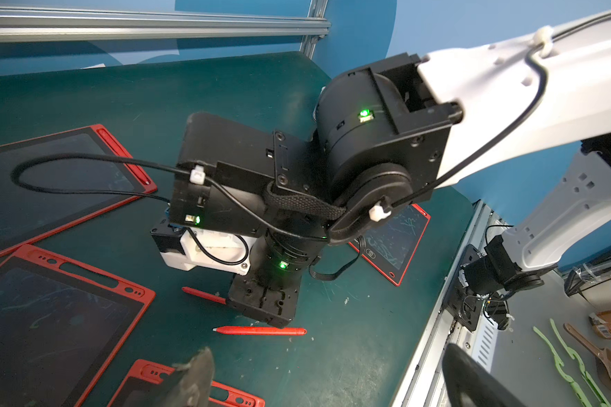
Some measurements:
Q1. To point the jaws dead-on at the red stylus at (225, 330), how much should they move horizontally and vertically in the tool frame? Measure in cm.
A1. You'd move 12.4 centimetres to the left and 15.1 centimetres down.

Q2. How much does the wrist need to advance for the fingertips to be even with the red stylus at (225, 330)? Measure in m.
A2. 0.132 metres in the pointing direction.

